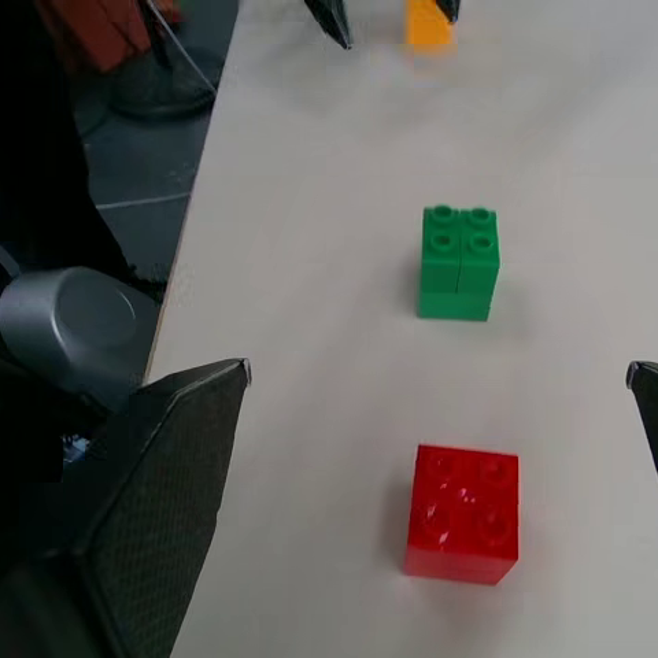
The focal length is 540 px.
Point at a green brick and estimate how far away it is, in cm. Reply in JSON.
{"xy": [479, 266], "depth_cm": 20.3}
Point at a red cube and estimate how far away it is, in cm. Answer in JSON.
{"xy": [464, 496], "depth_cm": 15.2}
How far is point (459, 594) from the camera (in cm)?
17.0
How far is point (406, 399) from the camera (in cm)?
21.0
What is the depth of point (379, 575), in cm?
17.3
